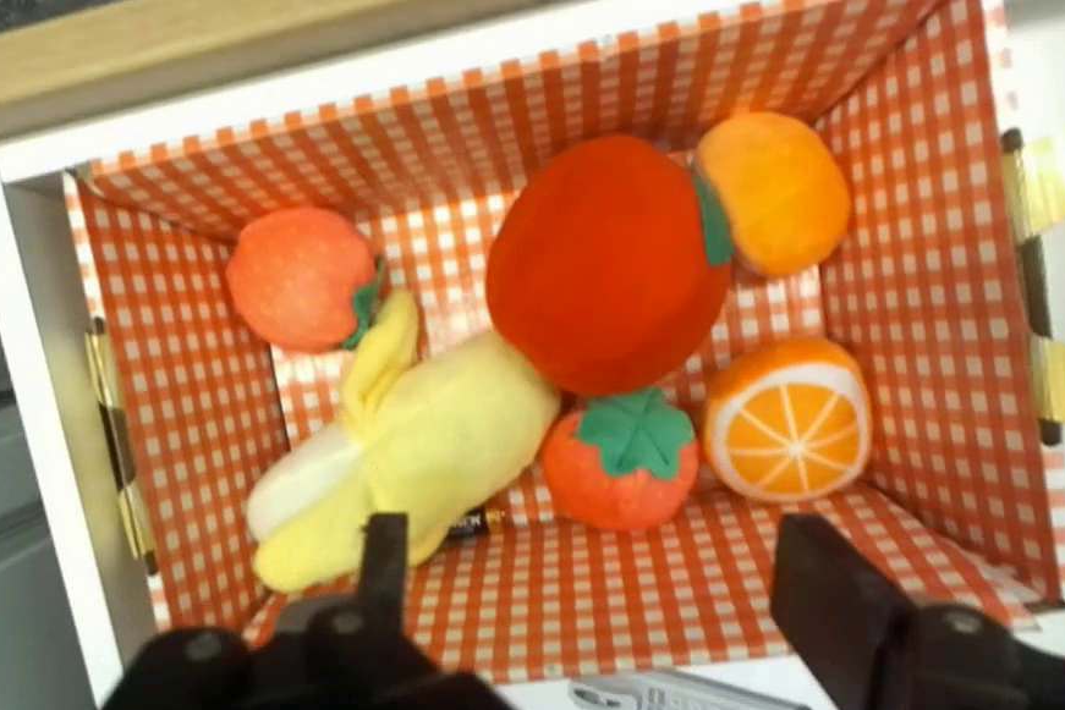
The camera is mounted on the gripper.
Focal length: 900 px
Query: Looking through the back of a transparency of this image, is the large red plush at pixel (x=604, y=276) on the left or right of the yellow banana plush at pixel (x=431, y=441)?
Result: left
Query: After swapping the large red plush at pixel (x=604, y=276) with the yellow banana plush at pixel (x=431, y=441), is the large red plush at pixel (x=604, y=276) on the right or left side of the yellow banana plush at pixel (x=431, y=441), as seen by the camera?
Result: left
